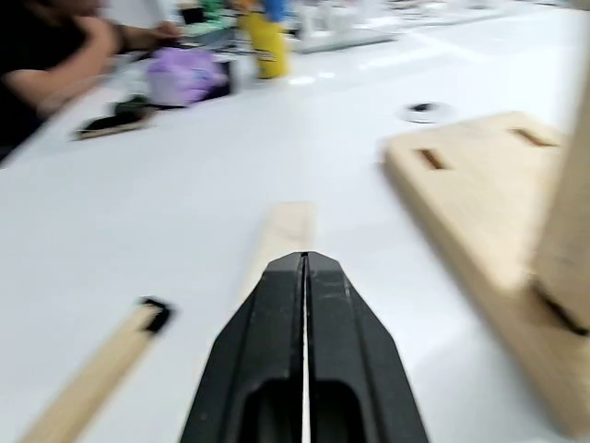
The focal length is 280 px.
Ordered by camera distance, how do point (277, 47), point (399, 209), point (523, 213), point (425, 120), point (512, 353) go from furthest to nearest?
point (277, 47)
point (425, 120)
point (399, 209)
point (523, 213)
point (512, 353)

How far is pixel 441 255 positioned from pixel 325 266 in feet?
0.480

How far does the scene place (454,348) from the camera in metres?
0.152

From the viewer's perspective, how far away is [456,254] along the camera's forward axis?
0.594 feet

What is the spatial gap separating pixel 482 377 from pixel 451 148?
0.184 meters

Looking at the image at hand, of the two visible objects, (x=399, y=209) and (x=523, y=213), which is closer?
(x=523, y=213)

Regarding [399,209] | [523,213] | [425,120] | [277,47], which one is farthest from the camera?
[277,47]

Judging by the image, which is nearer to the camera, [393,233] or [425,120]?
[393,233]

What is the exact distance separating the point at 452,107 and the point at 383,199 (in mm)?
199

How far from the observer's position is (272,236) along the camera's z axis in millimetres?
218

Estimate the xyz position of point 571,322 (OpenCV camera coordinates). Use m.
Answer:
(0.126, 0.038, 0.130)

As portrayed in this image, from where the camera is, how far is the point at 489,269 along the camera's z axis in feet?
0.509

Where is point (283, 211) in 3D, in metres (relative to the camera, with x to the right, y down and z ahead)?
(-0.015, -0.025, 0.239)

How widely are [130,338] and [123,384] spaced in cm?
2.8

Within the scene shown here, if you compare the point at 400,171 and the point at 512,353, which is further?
the point at 400,171

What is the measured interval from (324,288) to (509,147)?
0.246 meters

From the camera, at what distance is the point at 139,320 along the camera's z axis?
197mm

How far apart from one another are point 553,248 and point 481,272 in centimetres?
3.9

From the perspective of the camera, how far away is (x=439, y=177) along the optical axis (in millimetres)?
215

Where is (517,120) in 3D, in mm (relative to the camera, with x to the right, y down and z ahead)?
(201, -112, 259)

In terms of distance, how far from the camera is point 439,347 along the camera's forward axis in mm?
154

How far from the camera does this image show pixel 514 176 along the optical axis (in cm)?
20.4

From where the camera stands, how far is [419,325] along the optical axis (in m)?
0.164
